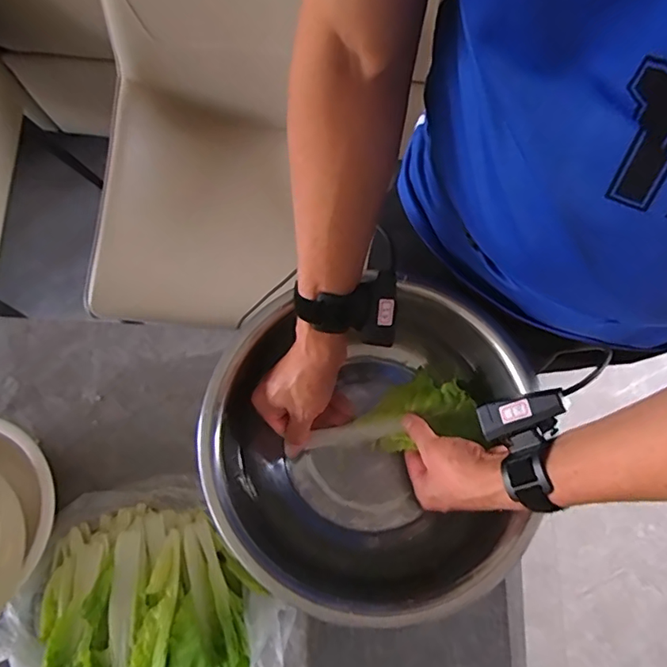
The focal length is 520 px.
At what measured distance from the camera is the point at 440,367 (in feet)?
1.94

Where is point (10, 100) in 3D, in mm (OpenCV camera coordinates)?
(-634, -458, 1025)

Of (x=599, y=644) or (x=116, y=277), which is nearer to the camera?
(x=116, y=277)

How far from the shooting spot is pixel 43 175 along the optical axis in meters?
1.46

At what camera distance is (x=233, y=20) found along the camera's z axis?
90.2 cm

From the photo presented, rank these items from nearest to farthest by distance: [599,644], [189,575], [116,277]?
[189,575], [116,277], [599,644]

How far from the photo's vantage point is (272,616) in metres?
0.52

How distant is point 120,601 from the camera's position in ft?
1.57

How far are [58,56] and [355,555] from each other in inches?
52.26

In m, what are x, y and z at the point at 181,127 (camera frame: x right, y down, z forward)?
(-0.277, -0.376, 0.954)

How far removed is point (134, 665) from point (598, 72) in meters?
0.54

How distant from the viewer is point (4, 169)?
3.376 feet

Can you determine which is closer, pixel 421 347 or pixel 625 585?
pixel 421 347

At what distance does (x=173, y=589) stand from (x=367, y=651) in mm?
201

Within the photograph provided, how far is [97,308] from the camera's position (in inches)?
35.77

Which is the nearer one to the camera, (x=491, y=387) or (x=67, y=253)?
(x=491, y=387)

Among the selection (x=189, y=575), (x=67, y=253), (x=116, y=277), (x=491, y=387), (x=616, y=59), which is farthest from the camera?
(x=67, y=253)

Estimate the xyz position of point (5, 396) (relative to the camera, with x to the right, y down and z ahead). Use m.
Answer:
(-0.374, 0.072, 0.595)

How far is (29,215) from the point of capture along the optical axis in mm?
1429

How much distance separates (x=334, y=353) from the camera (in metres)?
0.48

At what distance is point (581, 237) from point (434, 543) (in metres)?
0.33

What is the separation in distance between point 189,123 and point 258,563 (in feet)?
2.62

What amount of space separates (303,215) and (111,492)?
0.37 meters
